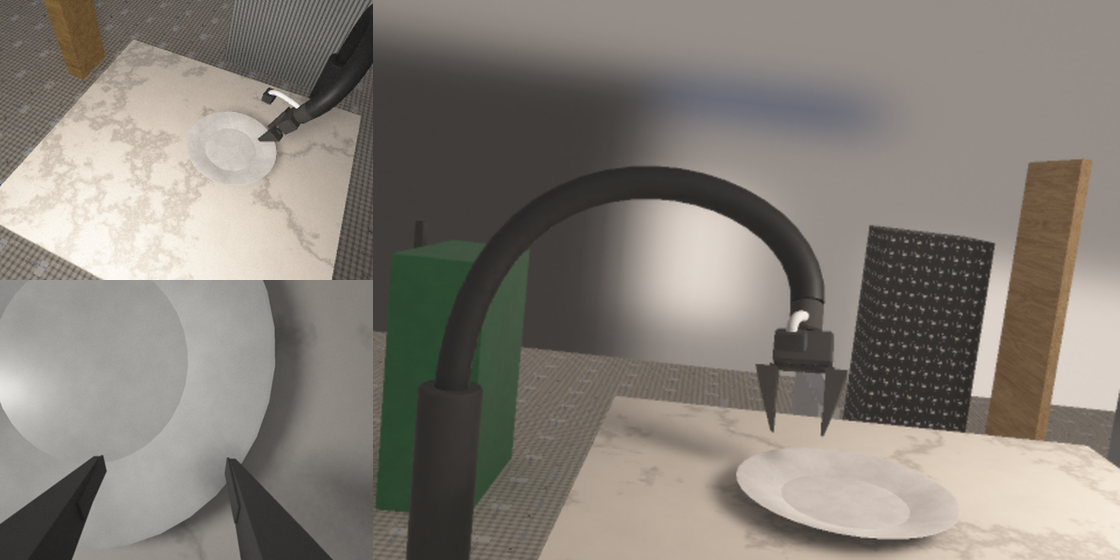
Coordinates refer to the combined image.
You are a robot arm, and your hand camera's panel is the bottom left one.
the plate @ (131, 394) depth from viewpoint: 6.5 in
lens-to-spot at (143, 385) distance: 6.4 in
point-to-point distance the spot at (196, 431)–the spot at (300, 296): 4.7 in
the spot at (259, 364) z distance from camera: 5.6 in
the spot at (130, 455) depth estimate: 6.5 in
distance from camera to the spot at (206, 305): 6.0 in
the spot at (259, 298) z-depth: 5.5 in
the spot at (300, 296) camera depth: 6.1 in
